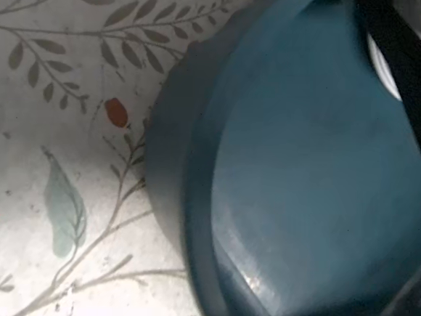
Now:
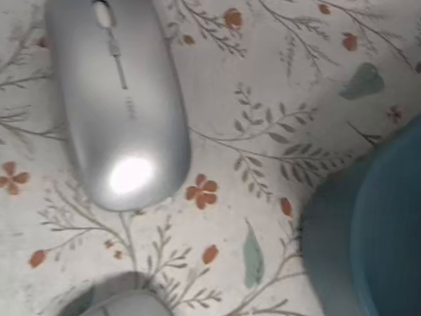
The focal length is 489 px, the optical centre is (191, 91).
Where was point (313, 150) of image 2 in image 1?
[159, 8]
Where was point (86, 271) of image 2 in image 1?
out of view
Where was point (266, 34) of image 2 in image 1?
out of view
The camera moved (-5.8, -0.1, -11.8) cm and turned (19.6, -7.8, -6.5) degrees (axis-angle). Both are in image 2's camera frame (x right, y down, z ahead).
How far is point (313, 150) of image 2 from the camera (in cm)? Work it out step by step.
Match in image 1: (159, 8)
Lens distortion: small, but non-square pixels can throw off triangulation
Depth ≈ 27.7 cm
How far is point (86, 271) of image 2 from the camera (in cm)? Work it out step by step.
Match in image 1: out of view, so can't triangulate
Depth ≈ 22.8 cm
